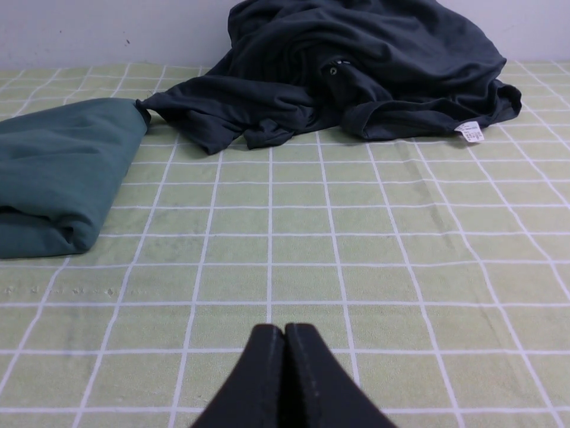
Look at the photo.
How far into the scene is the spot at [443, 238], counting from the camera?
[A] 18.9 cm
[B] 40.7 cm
B
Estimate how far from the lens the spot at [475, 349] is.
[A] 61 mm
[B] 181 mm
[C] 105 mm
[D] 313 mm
D
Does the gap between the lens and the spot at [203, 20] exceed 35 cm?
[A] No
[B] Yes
B
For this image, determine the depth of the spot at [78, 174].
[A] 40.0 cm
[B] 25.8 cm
A
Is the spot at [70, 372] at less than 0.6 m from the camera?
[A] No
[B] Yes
B
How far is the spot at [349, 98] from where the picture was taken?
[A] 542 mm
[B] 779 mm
A
